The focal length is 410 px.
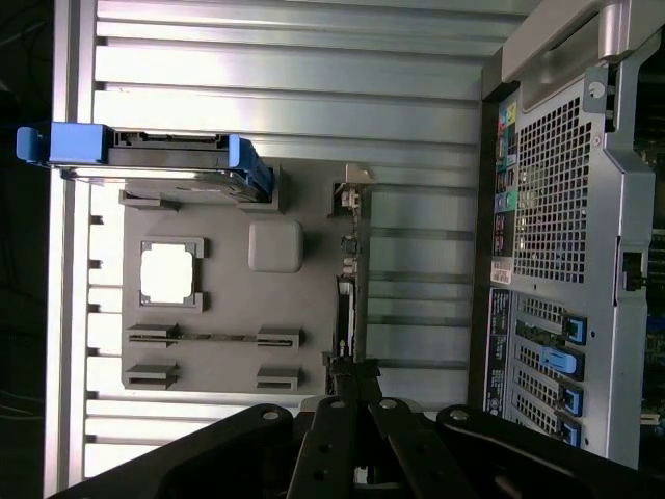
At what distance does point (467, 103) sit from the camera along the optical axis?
366mm

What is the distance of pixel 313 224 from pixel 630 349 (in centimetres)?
24.3

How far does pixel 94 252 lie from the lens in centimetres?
36.9

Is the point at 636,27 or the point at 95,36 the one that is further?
the point at 95,36

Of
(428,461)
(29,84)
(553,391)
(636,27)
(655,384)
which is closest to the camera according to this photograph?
(428,461)

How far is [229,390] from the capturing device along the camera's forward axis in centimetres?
36.4

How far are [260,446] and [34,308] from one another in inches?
57.99

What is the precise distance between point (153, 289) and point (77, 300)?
8.3 cm

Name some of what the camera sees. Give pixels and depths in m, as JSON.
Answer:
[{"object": "gpu", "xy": [346, 312], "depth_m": 0.289}]

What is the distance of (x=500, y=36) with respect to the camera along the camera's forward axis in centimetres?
36.4

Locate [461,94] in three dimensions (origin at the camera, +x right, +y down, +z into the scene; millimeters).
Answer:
(117, -144, 366)

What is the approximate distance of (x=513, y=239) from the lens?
31.7cm

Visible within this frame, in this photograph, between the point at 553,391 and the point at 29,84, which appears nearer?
the point at 553,391

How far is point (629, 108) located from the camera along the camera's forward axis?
0.712ft

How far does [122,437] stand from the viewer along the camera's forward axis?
0.374 meters

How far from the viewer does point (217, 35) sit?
364 mm

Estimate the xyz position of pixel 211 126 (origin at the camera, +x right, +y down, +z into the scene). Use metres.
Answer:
(-0.108, -0.115, 0.367)

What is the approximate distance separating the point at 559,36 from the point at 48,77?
1470mm
